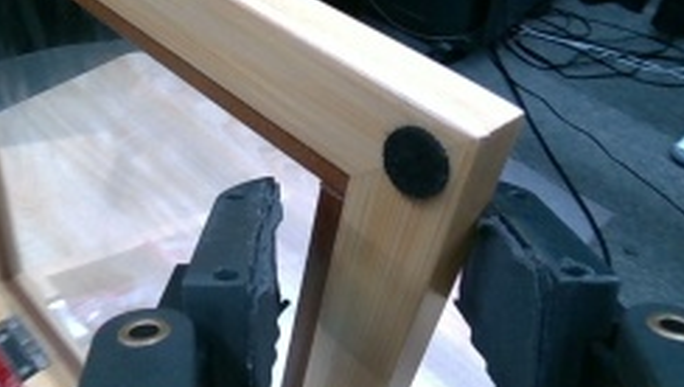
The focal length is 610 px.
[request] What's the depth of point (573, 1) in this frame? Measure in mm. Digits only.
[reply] 1972
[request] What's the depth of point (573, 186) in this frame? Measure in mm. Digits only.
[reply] 1419
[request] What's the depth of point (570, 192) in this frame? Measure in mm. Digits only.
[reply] 1409
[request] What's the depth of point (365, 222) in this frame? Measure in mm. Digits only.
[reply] 87
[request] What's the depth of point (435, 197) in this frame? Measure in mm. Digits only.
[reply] 78
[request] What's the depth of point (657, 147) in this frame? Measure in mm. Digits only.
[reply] 1529
